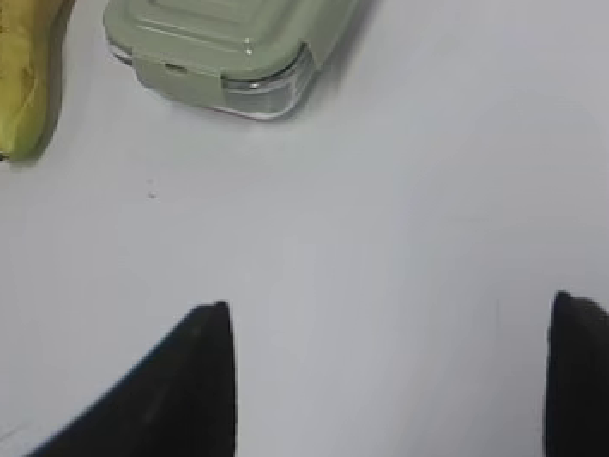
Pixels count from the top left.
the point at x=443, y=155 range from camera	16.2 inches
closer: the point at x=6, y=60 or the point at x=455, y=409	The point at x=455, y=409
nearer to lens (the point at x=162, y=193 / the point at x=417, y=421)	The point at x=417, y=421
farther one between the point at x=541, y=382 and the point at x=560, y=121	The point at x=560, y=121
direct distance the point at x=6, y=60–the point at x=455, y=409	10.9 inches
